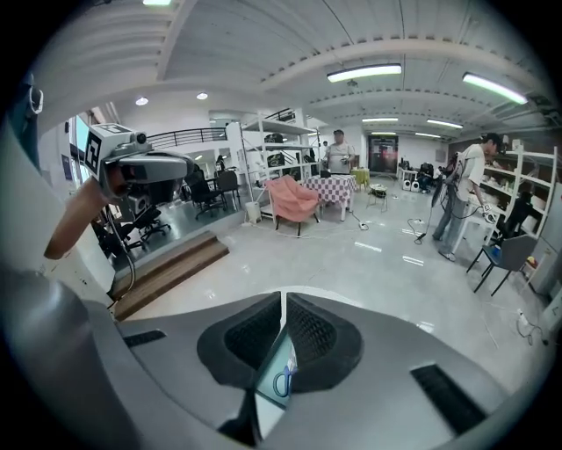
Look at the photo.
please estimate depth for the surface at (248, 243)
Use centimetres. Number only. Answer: 323.0
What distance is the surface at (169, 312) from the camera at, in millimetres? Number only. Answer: 1568
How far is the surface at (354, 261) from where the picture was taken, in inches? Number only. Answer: 88.1
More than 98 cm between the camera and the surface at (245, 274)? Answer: yes
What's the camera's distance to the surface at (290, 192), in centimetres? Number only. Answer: 360.8
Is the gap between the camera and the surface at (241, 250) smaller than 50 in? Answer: no
